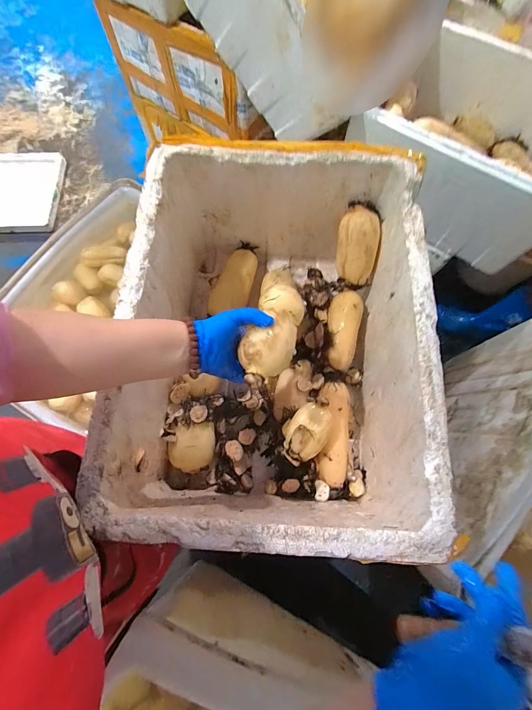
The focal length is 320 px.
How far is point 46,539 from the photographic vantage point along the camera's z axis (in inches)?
8.61

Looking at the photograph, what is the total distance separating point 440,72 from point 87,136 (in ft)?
6.06

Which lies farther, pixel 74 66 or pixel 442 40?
pixel 74 66

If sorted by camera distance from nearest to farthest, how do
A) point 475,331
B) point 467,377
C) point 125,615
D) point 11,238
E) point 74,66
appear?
point 125,615
point 467,377
point 475,331
point 11,238
point 74,66

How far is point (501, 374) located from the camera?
0.82m

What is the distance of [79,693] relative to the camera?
19.7 cm

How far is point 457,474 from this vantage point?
2.375ft

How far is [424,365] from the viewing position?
1.385 ft

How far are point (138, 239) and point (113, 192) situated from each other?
78.5 centimetres

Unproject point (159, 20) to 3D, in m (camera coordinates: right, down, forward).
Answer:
(-0.311, -0.974, 0.927)

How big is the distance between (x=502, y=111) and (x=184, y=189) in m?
1.13

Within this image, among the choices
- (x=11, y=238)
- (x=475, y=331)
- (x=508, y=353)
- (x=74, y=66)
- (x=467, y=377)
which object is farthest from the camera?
(x=74, y=66)

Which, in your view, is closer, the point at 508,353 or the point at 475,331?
the point at 508,353

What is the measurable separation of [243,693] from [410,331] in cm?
59.5

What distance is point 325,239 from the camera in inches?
27.85

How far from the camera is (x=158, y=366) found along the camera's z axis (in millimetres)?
374

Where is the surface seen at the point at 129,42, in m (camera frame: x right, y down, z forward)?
(-0.463, -1.063, 1.082)

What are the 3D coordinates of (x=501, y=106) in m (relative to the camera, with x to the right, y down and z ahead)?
(0.763, -0.806, 1.032)

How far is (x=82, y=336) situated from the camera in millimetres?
329

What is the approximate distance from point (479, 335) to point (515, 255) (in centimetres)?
42.9

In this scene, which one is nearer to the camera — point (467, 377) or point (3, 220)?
point (467, 377)

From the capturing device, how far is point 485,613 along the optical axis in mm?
287

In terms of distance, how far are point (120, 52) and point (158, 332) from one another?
139.1 centimetres
